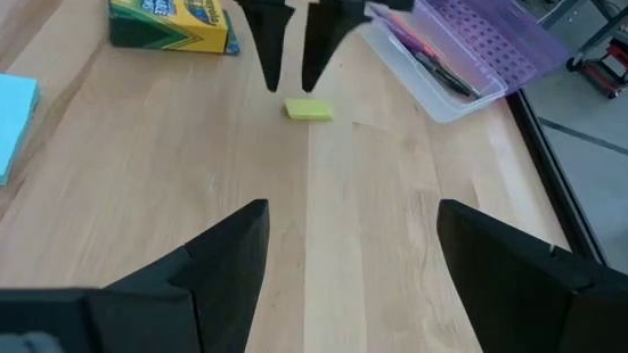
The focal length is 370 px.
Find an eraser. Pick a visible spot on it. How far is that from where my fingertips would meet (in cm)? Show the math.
Where the fingertips would meet: at (353, 213), depth ≈ 10.9 cm
Eraser: at (309, 111), depth ≈ 35.6 cm
Ahead = object depth − fingertip depth = 35.6 − 10.9 = 24.7 cm
Right of the fingertips ≈ -1.8 cm
Down from the fingertips ≈ -5.6 cm
Straight-line distance = √(ahead² + right² + down²) = √(24.7² + (-1.8)² + (-5.6)²) = 25.4 cm
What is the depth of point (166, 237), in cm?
24.1
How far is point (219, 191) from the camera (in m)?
0.274
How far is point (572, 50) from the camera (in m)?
3.026
